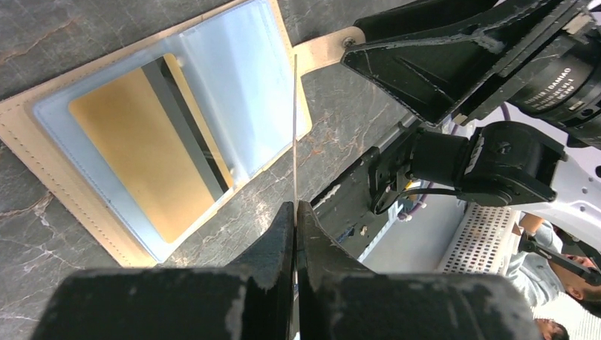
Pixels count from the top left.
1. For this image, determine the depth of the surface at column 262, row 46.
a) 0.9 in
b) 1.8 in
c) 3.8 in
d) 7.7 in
d
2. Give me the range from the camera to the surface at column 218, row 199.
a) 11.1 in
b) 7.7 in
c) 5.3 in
b
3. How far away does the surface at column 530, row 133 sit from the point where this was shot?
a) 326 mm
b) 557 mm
a
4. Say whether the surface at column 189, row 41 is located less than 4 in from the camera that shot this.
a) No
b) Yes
a
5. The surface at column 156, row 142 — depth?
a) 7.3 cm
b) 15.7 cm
b
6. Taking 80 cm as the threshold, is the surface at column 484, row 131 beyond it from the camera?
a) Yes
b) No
b
